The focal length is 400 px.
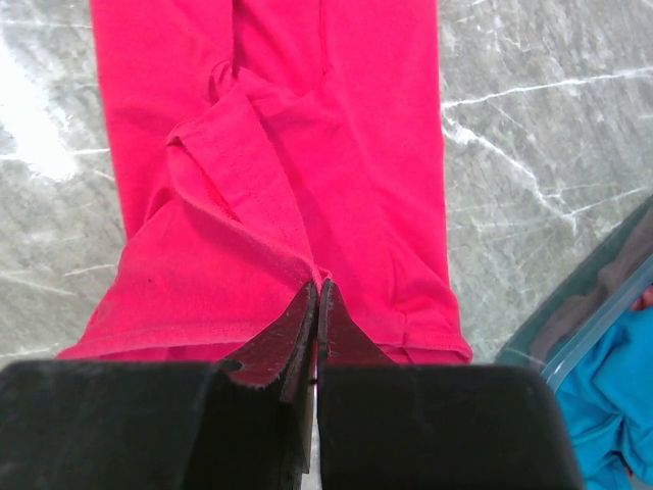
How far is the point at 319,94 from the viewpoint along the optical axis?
0.928ft

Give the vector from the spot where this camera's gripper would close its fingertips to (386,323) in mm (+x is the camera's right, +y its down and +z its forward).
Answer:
(44, 42, 156)

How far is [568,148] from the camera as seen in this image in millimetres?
363

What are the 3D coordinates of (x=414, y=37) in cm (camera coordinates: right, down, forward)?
(6.0, -15.4, 29.9)

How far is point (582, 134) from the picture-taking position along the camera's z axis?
1.199 ft

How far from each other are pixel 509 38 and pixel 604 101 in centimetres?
11.7

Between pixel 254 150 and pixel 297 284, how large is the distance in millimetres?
90

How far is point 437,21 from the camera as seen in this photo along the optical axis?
12.09 inches

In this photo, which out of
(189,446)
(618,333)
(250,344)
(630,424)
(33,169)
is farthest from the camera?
(630,424)

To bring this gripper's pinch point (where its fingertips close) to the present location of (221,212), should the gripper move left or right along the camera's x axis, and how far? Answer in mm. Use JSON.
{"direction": "left", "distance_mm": 58}

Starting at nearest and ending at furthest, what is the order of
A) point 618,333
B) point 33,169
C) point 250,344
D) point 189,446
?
point 189,446
point 250,344
point 33,169
point 618,333

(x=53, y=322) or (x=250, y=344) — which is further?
(x=53, y=322)

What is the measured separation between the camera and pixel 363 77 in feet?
0.964

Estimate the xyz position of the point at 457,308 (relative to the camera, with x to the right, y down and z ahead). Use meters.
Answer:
(0.098, 0.053, 0.321)

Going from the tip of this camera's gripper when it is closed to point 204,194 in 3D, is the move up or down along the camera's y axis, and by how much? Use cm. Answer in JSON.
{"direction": "up", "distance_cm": 4.7}

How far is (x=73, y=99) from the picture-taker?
25.2 centimetres

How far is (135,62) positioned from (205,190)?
0.102 meters

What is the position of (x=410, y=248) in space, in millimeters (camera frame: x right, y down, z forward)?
(60, 4, 315)

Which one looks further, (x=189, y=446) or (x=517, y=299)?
(x=517, y=299)

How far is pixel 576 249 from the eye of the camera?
0.380 metres

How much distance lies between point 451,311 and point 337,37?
0.731 ft

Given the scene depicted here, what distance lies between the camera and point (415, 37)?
11.78 inches

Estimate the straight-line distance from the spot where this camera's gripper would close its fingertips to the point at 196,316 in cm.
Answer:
10.6

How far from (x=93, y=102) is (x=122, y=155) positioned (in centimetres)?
3.7

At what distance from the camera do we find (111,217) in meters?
0.265

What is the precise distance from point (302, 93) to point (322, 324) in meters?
0.220

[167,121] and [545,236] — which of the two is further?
[545,236]
